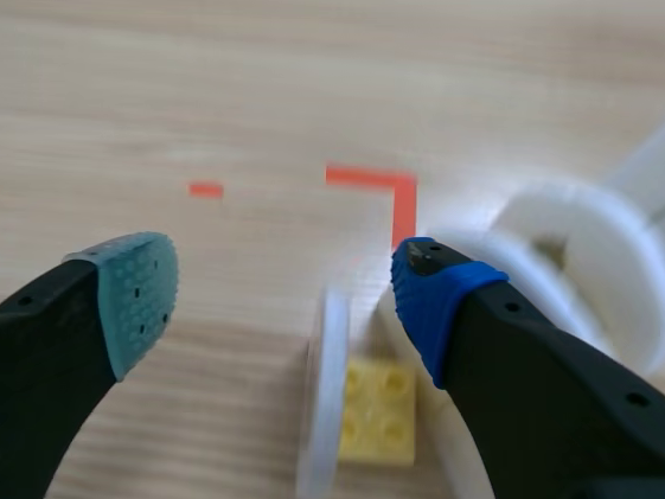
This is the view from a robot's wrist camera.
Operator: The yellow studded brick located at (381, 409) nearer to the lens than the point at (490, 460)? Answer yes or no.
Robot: no
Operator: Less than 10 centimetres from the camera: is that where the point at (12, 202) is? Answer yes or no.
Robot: no
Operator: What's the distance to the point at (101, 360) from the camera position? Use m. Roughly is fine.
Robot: 0.11 metres
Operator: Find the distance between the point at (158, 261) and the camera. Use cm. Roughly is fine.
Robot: 13 centimetres
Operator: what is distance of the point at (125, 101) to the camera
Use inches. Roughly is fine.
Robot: 9 inches
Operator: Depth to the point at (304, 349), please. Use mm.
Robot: 185 millimetres
